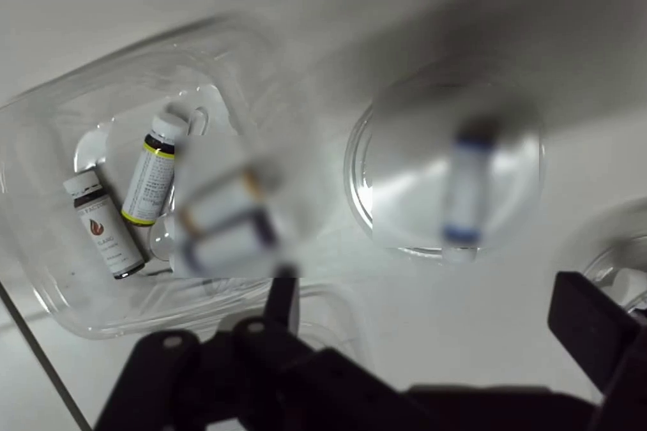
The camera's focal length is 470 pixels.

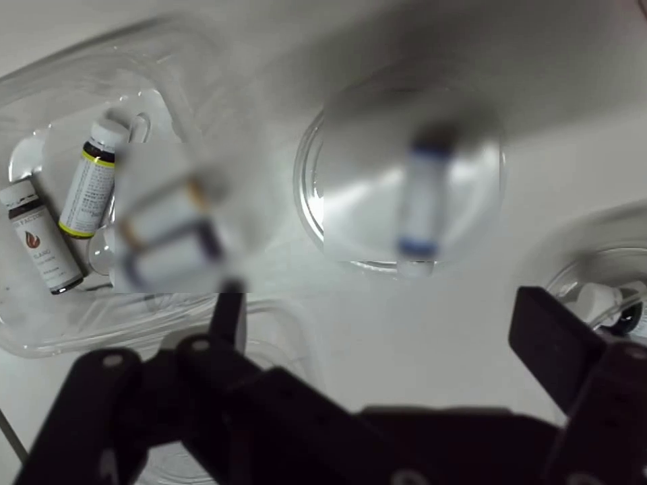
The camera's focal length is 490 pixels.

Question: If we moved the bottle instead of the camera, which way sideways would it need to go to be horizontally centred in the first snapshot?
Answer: right

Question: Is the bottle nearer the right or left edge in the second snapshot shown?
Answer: left

